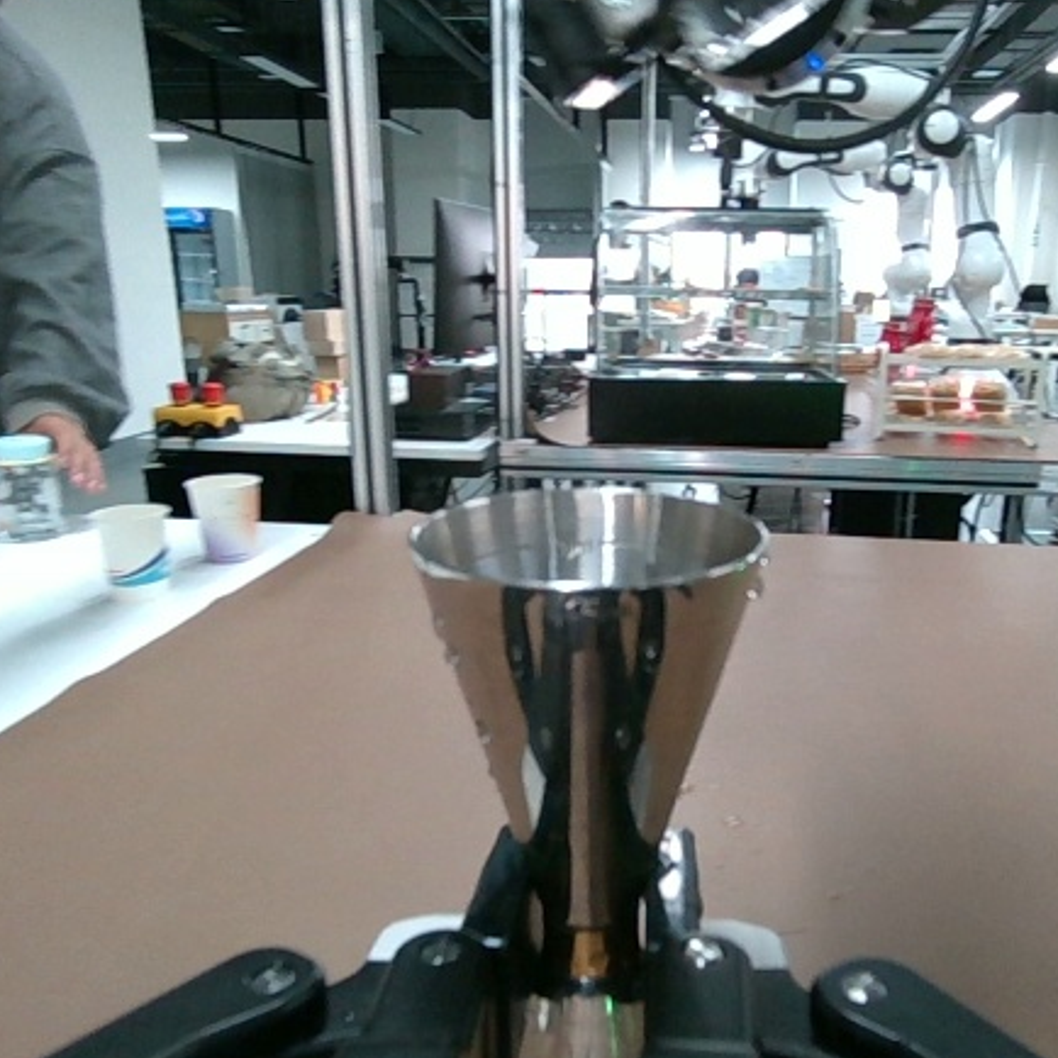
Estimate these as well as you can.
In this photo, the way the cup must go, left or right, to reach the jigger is right.
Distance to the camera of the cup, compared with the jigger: farther.
